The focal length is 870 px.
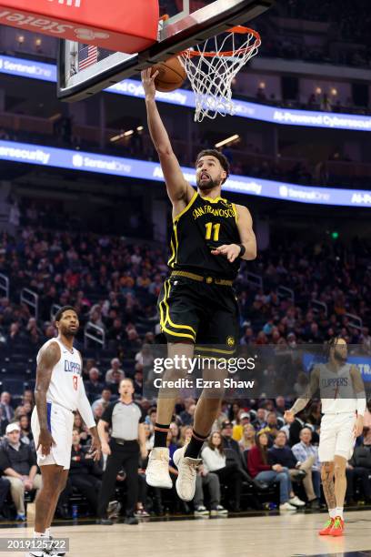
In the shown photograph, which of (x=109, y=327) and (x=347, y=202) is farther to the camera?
(x=347, y=202)

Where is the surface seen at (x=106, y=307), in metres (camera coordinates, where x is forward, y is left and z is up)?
(22.94, 2.06, -0.75)

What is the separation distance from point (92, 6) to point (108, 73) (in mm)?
589

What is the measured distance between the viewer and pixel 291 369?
15.1 metres

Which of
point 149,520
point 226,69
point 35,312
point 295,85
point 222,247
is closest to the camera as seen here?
point 222,247

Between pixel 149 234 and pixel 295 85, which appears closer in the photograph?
pixel 149 234

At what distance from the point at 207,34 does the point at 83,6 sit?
90cm

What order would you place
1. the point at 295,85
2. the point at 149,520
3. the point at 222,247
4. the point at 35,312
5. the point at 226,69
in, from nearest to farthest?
the point at 222,247, the point at 226,69, the point at 149,520, the point at 35,312, the point at 295,85

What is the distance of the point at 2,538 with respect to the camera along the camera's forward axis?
9008 mm

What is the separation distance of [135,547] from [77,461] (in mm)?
3730

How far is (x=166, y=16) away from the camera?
6.41m

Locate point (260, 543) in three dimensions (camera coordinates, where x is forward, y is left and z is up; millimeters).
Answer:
(9133, -784, -2771)

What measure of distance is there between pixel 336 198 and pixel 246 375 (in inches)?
860

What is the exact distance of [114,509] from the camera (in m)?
12.4

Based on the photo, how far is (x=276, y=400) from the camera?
1817 centimetres

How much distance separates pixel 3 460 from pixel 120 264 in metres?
14.9

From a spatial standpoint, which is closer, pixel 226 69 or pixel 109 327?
pixel 226 69

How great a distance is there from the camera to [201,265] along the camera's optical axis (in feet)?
20.0

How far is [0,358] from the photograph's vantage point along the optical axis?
63.5 feet

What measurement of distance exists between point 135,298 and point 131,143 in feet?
26.1

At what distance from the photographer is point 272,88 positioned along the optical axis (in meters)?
36.8

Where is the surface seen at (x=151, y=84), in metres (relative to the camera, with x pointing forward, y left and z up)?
(6.06, 0.24, 1.35)

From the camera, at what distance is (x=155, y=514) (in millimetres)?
12891
